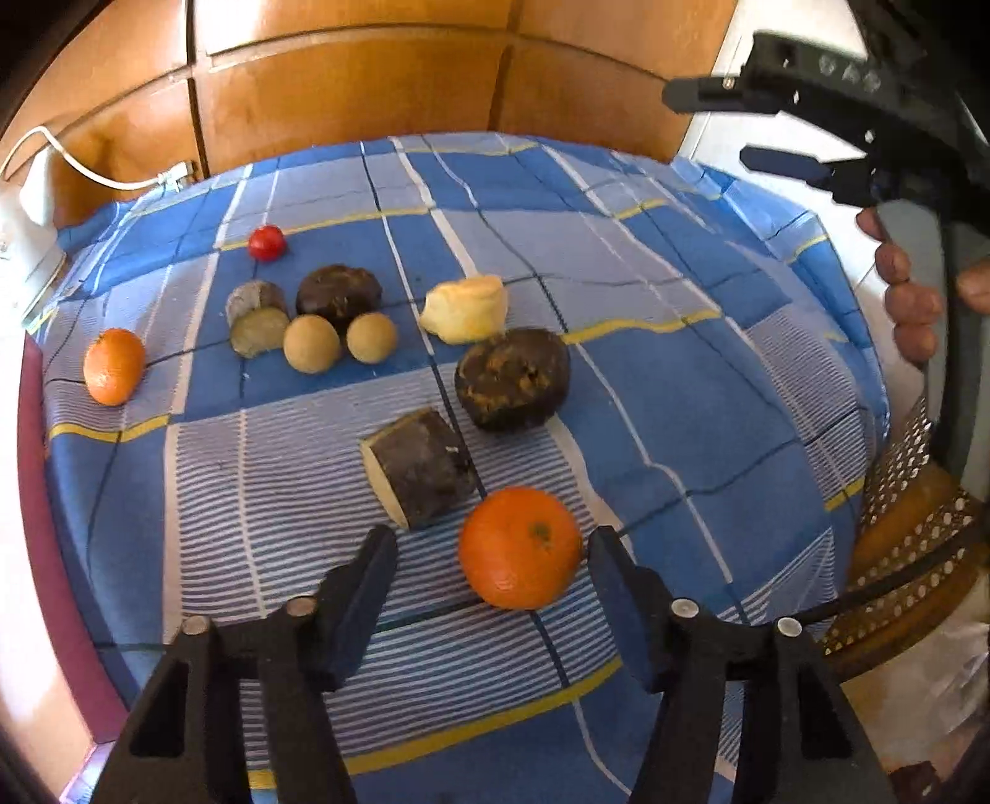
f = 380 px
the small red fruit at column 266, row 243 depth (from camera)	19.1 centimeters
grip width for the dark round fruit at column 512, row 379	4.7 centimeters
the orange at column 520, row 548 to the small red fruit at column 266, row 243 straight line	23.4 centimeters
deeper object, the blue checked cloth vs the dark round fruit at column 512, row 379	the blue checked cloth
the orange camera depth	10.2 centimeters
